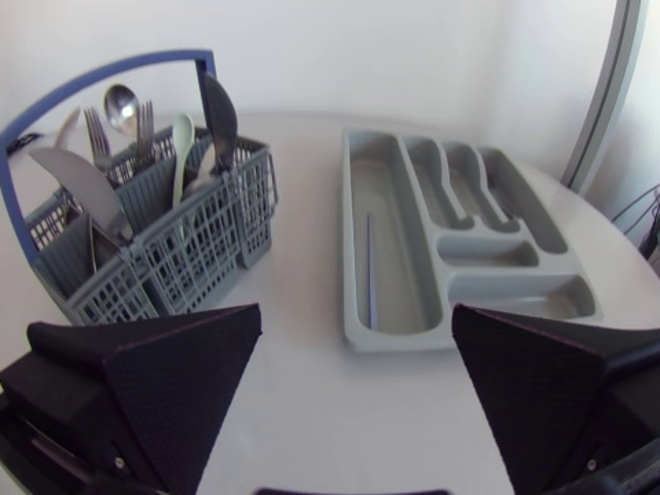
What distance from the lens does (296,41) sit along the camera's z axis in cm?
57.3

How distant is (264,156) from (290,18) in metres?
0.489

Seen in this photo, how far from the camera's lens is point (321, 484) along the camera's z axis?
17.1 centimetres

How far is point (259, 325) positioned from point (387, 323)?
195 millimetres

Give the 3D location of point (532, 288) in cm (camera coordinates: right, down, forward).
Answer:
(21.7, 4.7, 28.5)

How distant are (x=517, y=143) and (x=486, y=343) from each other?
845 millimetres

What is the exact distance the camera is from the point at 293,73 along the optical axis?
2.049 ft

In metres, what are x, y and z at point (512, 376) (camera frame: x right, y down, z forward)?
(0.044, 0.033, 0.063)

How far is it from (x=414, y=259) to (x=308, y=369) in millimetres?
161

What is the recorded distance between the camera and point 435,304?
25.9 cm

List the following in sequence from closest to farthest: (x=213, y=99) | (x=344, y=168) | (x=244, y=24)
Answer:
1. (x=213, y=99)
2. (x=344, y=168)
3. (x=244, y=24)

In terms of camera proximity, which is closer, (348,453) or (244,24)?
(348,453)

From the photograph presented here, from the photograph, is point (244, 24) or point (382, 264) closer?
point (382, 264)

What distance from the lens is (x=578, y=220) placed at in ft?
1.407

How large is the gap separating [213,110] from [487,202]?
374 mm

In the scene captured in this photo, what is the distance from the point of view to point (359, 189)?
442 millimetres

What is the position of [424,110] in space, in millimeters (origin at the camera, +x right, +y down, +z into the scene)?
(221, -328, 673)

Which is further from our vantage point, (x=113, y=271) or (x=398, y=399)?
(x=398, y=399)

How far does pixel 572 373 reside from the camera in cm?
4.3

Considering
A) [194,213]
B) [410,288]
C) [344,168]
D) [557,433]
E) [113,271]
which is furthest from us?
[344,168]

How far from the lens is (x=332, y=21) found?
0.541m

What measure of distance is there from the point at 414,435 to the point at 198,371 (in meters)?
0.199

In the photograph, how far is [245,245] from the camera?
0.971ft
